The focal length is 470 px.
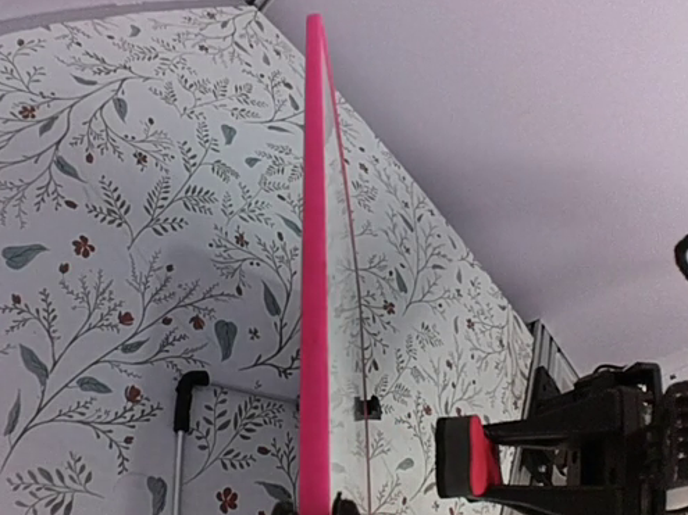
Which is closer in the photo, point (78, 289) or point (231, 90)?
point (78, 289)

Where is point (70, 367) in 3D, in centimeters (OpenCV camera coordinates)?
(-16.8, 6.7, 25.2)

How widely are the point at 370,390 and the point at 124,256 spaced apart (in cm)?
24.4

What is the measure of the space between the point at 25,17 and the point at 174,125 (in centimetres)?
19.9

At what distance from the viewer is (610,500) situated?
0.174m

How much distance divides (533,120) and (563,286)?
281 mm

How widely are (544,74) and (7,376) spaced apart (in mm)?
701

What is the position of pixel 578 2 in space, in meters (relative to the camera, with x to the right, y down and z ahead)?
(0.327, -0.352, 0.537)

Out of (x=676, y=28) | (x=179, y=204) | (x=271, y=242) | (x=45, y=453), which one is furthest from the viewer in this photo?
(x=676, y=28)

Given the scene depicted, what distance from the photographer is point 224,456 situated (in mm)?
294

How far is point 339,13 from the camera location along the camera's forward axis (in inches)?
26.95

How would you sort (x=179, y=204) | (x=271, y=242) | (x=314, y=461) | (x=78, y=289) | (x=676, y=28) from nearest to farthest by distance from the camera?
1. (x=314, y=461)
2. (x=78, y=289)
3. (x=179, y=204)
4. (x=271, y=242)
5. (x=676, y=28)

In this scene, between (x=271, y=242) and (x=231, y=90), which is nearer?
(x=271, y=242)

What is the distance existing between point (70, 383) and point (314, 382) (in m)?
0.225

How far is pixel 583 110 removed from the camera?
1.982 feet

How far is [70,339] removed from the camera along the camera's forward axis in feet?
0.855

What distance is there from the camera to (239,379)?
0.334 metres

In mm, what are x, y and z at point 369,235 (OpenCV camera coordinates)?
(29, -26, 547)

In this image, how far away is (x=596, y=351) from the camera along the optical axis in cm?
76.3

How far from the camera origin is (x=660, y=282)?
0.659 meters

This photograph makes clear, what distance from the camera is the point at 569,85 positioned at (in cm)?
59.7

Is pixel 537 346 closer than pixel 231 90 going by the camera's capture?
No

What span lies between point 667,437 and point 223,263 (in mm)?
332
